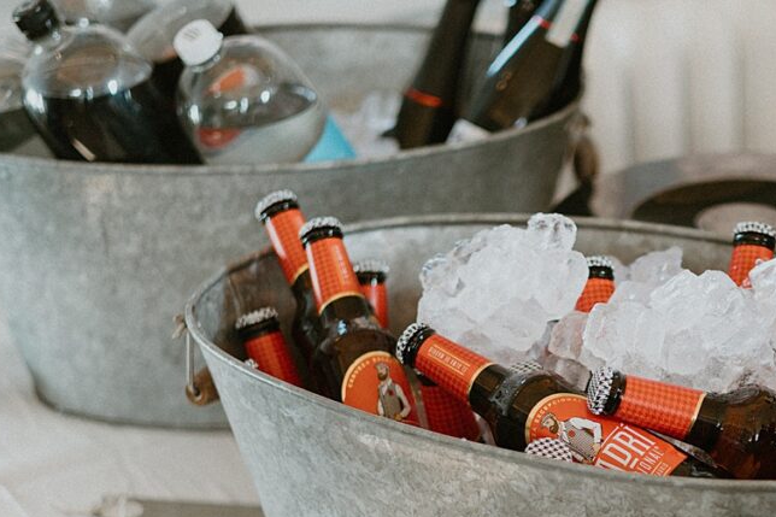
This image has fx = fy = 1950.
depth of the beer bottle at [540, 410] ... 125 centimetres
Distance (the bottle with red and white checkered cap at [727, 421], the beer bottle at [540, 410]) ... 12 centimetres
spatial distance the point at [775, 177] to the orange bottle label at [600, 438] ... 67 centimetres
